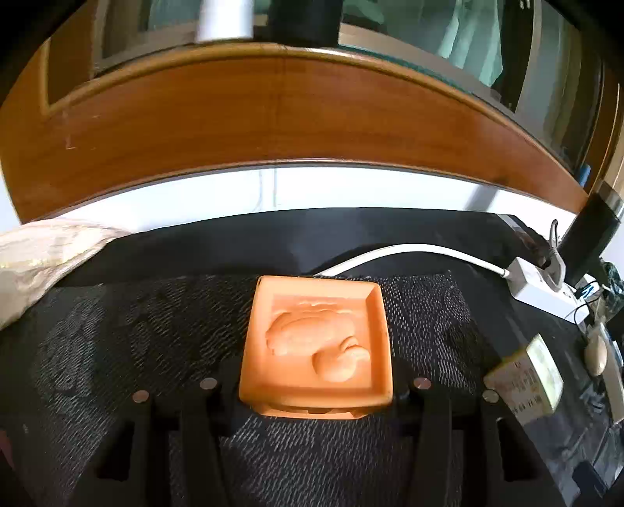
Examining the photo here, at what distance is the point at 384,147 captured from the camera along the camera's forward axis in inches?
8.30

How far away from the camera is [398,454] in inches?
3.99

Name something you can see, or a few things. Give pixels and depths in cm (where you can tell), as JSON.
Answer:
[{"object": "orange cube", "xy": [317, 347], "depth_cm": 8.3}, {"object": "beige curtain", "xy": [43, 250]}]

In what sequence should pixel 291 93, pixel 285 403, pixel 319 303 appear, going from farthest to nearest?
pixel 291 93 > pixel 319 303 > pixel 285 403

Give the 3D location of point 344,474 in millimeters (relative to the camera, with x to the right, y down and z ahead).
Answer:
(16, 106, 93)

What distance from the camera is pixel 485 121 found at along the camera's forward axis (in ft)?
0.65

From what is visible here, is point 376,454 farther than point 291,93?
No

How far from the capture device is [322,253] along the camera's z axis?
20.1 cm

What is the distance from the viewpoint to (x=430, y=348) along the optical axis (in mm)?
150

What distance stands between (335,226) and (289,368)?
17.3 centimetres

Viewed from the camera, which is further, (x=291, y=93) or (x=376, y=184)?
(x=376, y=184)

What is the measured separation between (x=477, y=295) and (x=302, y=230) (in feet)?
0.59

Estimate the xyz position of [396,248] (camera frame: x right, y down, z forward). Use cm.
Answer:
(6.9, -2.1, 19.4)

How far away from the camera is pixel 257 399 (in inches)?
2.76

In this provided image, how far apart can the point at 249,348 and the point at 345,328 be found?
0.119 feet

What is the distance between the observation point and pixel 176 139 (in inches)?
5.81

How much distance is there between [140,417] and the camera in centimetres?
5.3

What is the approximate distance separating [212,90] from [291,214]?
14.2 cm
